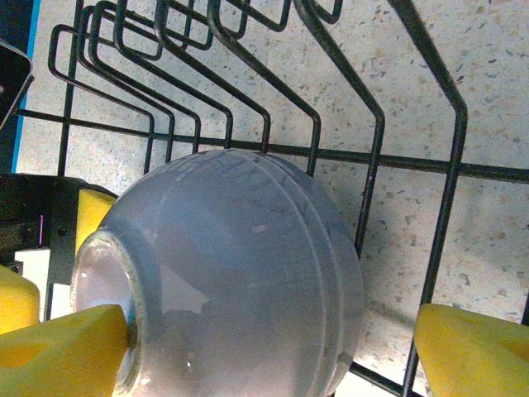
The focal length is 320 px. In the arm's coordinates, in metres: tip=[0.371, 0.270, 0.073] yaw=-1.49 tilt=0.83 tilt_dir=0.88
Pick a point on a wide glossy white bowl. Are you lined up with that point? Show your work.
Wide glossy white bowl: at (225, 255)
Where the gripper would land if it went straight down: (270, 322)
Gap right in the image: about -0.003 m
Gap up in the image: about 0.019 m
Image right, in the arm's axes = (cos(yaw), sin(yaw)) = (cos(-1.49), sin(-1.49)) = (0.081, -0.997)
Image up, in the arm's axes = (-sin(yaw), cos(yaw)) = (0.997, 0.081)
Move = gap right * image right + gap up * image up = -0.003 * (0.081, -0.997) + 0.019 * (0.997, 0.081) = (0.019, 0.005) m
Goal = tip + move = (0.371, 0.270) + (0.019, 0.005) = (0.390, 0.275) m
Distance to move = sqrt(0.019^2 + 0.005^2) = 0.01965 m
Lined up (within 0.02 m)? 0.01965 < 0.02, so yes
